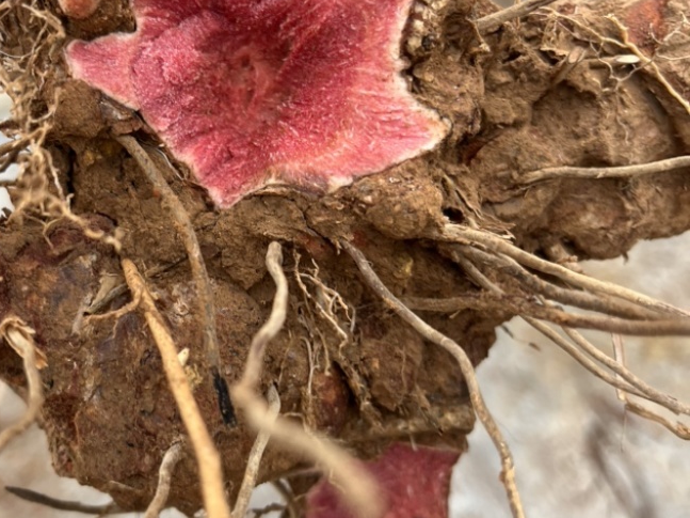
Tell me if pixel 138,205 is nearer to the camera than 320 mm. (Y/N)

Y

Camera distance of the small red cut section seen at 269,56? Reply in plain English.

214 mm, roughly.

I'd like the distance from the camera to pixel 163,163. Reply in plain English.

I'd say 210 mm.

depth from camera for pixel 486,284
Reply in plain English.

Close to 210 mm.

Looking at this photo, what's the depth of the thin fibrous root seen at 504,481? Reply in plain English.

Around 190 mm.

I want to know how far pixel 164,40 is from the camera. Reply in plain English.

Its depth is about 210 mm.

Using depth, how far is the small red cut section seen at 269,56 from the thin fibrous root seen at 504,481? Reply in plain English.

That's roughly 81 mm.

